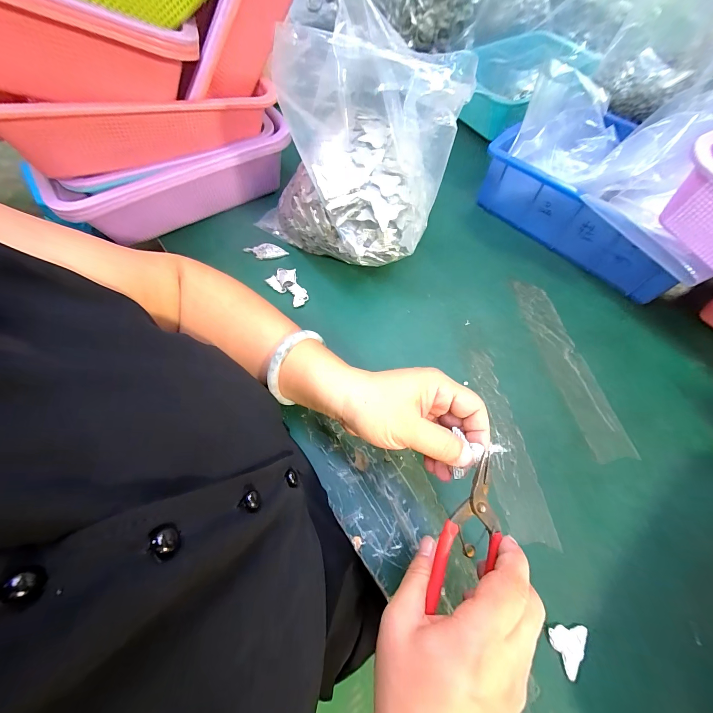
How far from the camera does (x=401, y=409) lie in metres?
0.204

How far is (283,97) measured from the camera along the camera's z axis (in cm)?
27.6

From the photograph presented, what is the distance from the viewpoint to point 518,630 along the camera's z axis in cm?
16.6

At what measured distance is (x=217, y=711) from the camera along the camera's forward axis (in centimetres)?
12.2

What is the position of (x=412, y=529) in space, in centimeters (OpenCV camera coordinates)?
(5.1, 15.5, 27.0)

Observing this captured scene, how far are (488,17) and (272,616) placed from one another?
2.813 feet

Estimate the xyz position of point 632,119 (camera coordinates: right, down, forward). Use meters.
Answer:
(0.403, -0.347, 0.440)

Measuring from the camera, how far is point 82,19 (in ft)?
0.780

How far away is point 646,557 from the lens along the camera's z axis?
0.262 meters

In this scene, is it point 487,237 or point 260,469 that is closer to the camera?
point 260,469

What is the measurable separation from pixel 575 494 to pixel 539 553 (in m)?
0.066

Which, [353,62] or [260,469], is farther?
[353,62]

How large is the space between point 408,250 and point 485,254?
16.4 centimetres

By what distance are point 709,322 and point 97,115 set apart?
714 millimetres

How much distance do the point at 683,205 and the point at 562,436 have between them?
24.9cm

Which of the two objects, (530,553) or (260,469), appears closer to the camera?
(260,469)

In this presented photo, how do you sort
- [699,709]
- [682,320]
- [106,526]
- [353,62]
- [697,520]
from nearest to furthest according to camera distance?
[106,526] < [699,709] < [697,520] < [353,62] < [682,320]

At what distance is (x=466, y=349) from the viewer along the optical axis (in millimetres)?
358

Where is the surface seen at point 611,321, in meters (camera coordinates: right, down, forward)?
(0.321, -0.044, 0.378)

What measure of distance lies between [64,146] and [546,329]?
0.566 meters

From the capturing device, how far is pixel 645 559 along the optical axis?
26.1 centimetres

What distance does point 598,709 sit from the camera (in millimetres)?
220

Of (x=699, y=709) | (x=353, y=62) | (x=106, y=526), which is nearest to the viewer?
(x=106, y=526)
